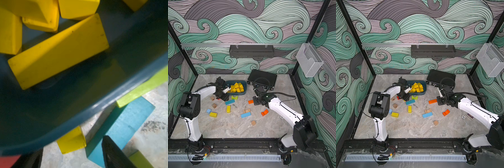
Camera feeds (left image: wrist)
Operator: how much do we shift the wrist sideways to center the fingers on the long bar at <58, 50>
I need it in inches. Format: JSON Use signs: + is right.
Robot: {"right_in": -0.5}
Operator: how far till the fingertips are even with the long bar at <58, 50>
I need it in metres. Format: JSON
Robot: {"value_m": 0.031}
